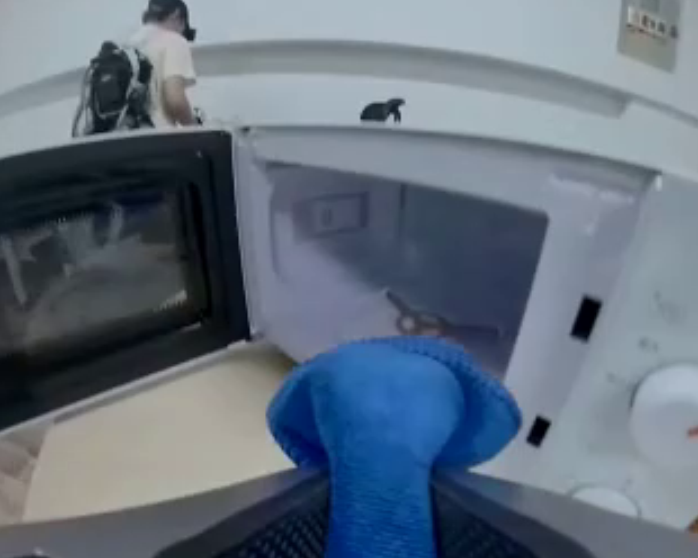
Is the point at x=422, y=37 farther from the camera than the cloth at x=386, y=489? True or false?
true
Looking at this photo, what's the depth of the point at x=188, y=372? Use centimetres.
roughly 37 cm
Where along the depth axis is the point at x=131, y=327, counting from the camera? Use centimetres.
roughly 33 cm
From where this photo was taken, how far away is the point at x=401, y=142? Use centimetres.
roughly 19 cm
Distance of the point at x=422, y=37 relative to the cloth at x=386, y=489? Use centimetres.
roughly 197 cm
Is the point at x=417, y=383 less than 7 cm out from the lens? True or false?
false
